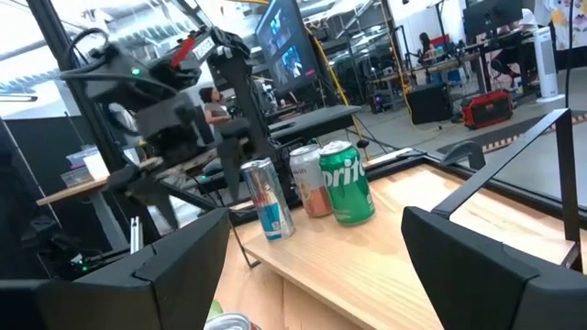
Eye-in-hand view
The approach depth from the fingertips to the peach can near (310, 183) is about 38.0 cm.
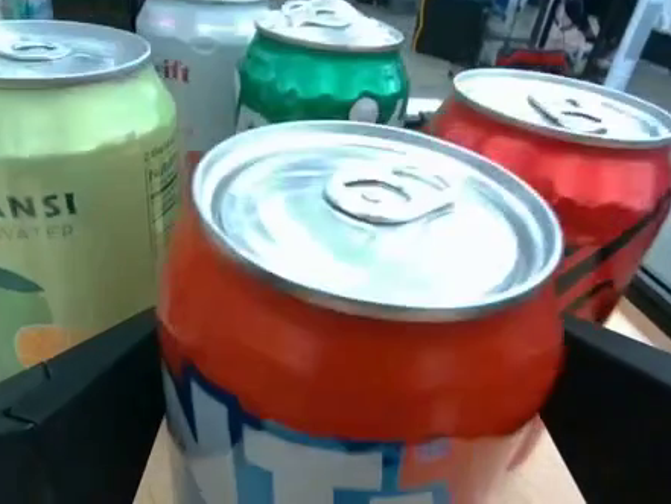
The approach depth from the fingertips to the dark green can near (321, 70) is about 7.4 cm.
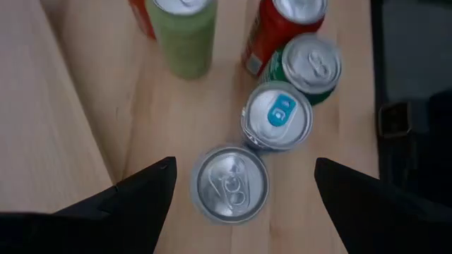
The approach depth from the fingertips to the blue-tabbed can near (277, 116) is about 6.6 cm.
